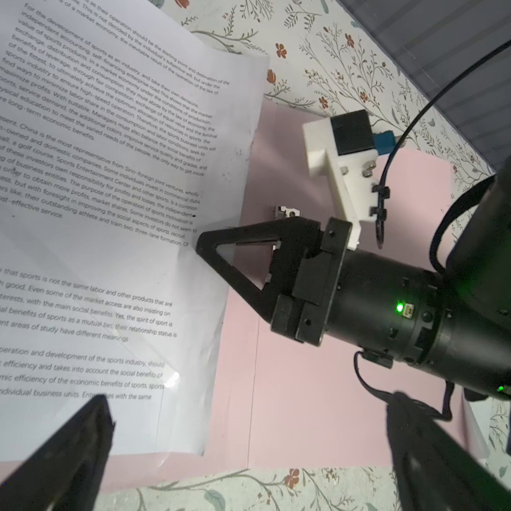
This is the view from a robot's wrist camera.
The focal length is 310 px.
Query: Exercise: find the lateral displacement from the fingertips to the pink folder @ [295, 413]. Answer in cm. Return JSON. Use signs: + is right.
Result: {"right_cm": 4.4}
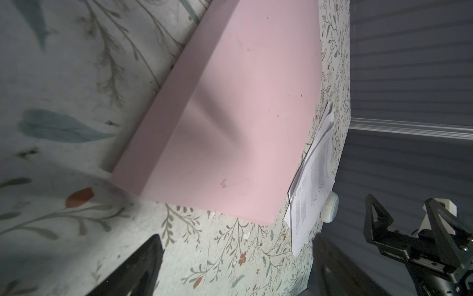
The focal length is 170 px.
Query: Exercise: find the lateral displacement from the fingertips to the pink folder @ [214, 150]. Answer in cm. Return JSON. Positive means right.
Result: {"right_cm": -1.4}
